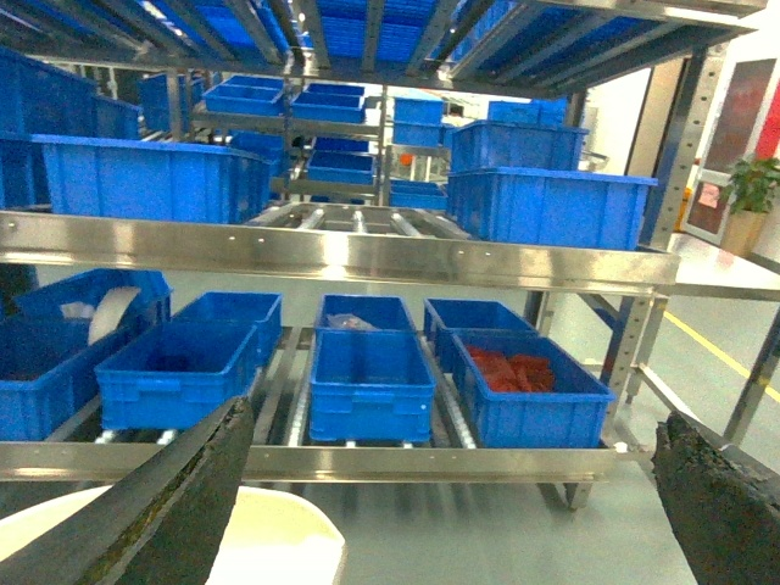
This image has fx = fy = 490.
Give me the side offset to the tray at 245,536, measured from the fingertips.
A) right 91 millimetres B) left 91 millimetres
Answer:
B
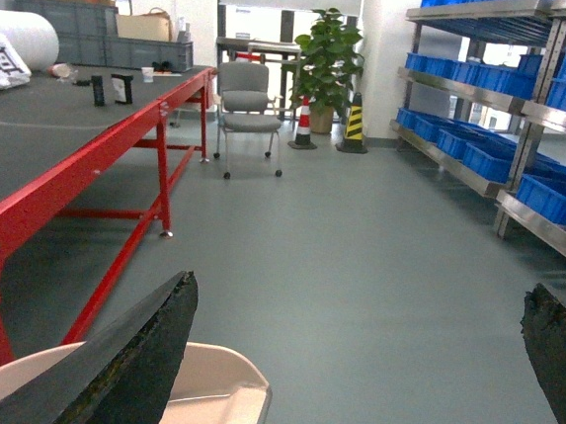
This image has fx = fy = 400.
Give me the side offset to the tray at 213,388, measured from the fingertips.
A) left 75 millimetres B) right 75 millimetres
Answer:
A
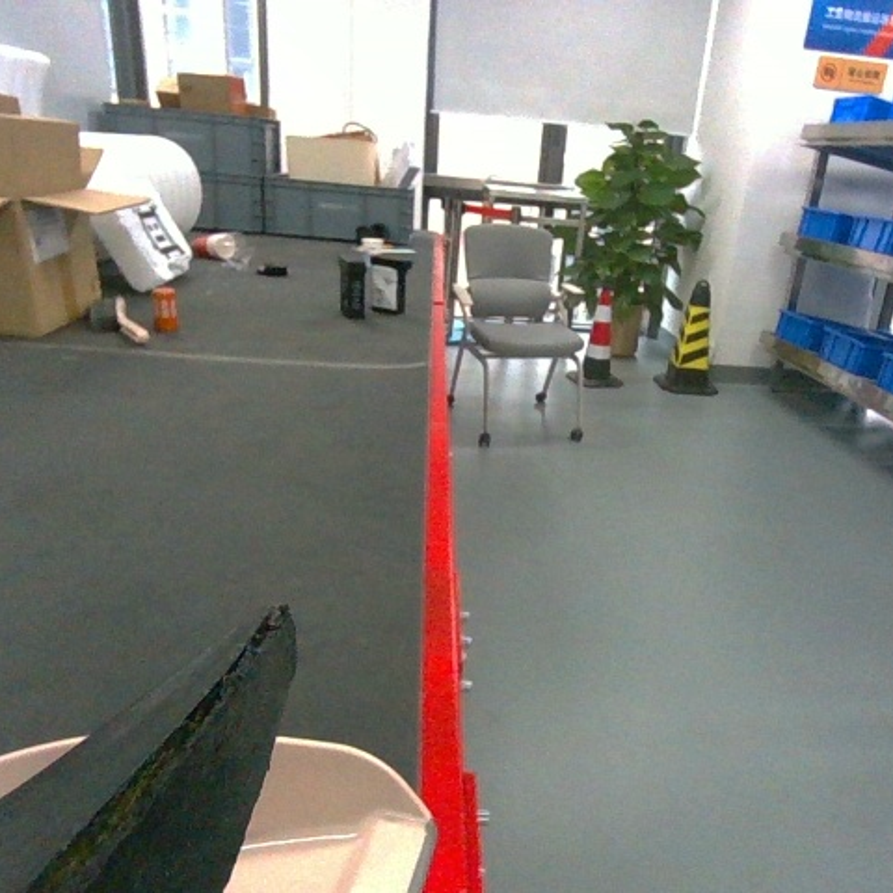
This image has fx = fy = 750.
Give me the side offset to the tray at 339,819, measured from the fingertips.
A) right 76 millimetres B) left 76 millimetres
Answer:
B
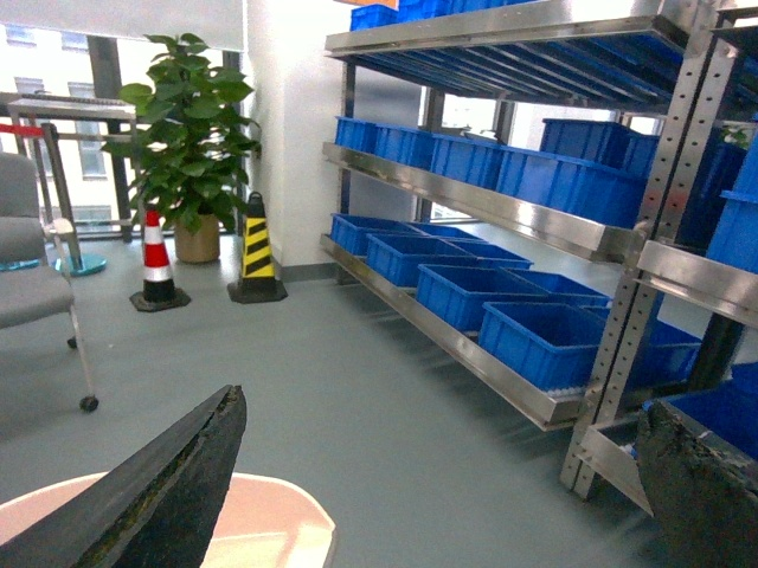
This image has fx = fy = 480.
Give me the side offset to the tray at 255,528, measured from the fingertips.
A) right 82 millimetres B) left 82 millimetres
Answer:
B
